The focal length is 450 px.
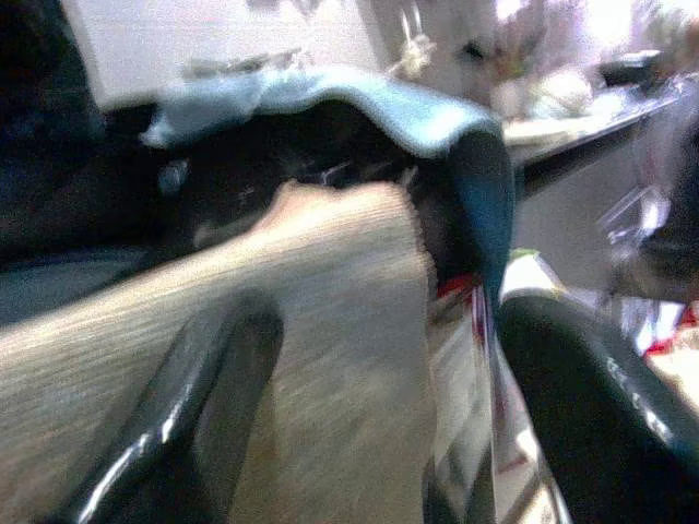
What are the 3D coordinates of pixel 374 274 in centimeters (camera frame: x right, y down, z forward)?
(0.7, 0.3, 13.3)

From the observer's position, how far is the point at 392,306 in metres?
0.14

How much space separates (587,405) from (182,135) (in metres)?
0.32

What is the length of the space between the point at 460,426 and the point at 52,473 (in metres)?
0.18

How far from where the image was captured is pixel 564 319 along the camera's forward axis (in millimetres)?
80

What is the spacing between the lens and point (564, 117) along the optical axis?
1254 mm

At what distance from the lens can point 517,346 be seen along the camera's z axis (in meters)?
0.10

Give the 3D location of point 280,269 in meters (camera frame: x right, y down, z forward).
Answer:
(-0.018, 0.001, 0.115)

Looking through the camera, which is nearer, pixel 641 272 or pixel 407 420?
pixel 407 420

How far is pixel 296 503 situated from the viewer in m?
0.11

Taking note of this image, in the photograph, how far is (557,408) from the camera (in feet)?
0.27

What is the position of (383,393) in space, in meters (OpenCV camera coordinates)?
(0.010, 0.040, 0.138)

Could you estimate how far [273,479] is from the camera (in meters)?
0.11

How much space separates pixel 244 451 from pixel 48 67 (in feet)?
1.52

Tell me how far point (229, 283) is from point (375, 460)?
74mm

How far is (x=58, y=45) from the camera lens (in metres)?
0.41

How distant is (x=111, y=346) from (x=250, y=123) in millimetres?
203

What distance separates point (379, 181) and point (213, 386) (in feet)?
0.44

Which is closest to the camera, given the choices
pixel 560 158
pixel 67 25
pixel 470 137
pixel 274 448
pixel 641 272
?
pixel 274 448

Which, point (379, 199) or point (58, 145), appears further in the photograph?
point (58, 145)

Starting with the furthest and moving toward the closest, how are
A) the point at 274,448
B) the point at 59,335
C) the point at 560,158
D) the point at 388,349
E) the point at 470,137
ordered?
the point at 560,158, the point at 470,137, the point at 388,349, the point at 274,448, the point at 59,335

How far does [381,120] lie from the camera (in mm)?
190

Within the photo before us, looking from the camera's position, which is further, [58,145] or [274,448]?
[58,145]
